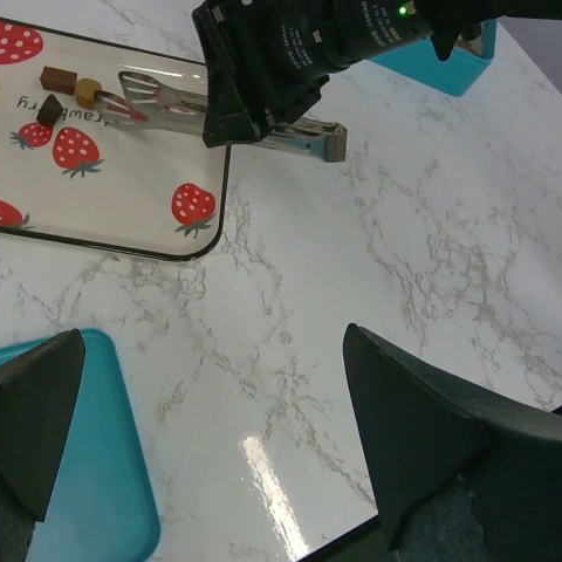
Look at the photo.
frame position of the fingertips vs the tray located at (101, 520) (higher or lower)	Higher.
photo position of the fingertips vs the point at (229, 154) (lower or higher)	Lower.
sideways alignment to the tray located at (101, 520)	0.084 m to the left.
